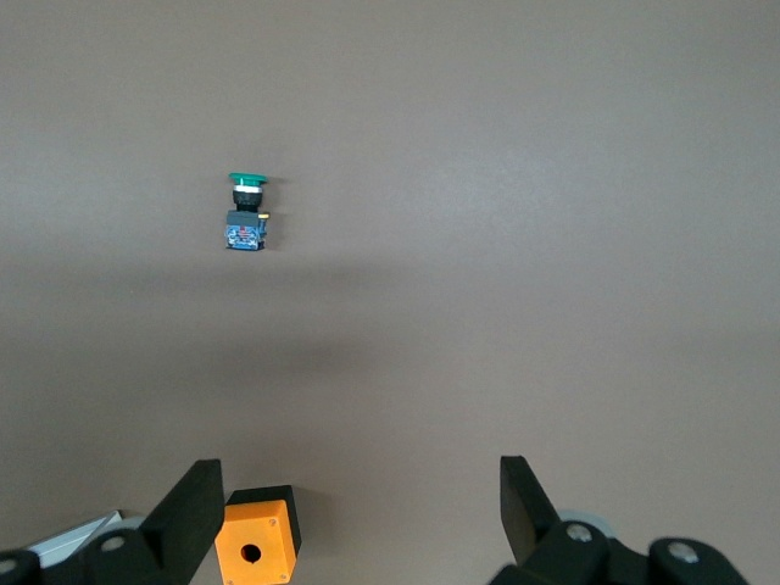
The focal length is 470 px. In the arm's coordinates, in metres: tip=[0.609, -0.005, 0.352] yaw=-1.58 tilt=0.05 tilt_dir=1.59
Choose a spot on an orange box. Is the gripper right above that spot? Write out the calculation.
Orange box: pixel (256, 544)
Where the gripper would land: (396, 310)
Error right in the image ≈ -0.148 m
Error up in the image ≈ -0.241 m
Image right, in the arm's axes = (cos(yaw), sin(yaw)) = (cos(-1.58), sin(-1.58)) = (-0.009, -1.000)
Image up, in the arm's axes = (-sin(yaw), cos(yaw)) = (1.000, -0.009)
Move = error right · image right + error up · image up = -0.148 · (-0.009, -1.000) + (-0.241) · (1.000, -0.009) = (-0.240, 0.150) m
Target = tip + move = (0.609, -0.005) + (-0.240, 0.150) = (0.369, 0.145) m
Length of the move = √((-0.240)² + 0.150²) = 0.283 m
Lined up (within 0.02 m)? 0.283 ≥ 0.02, so no
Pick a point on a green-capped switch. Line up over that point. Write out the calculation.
Green-capped switch: pixel (248, 215)
Where the gripper would land: (396, 310)
Error right in the image ≈ -0.150 m
Error up in the image ≈ 0.104 m
Image right, in the arm's axes = (cos(yaw), sin(yaw)) = (cos(-1.58), sin(-1.58)) = (-0.009, -1.000)
Image up, in the arm's axes = (-sin(yaw), cos(yaw)) = (1.000, -0.009)
Move = error right · image right + error up · image up = -0.150 · (-0.009, -1.000) + 0.104 · (1.000, -0.009) = (0.105, 0.149) m
Target = tip + move = (0.609, -0.005) + (0.105, 0.149) = (0.714, 0.144) m
Length of the move = √(0.105² + 0.149²) = 0.182 m
Lined up before the move (within 0.02 m)? 0.182 ≥ 0.02, so no
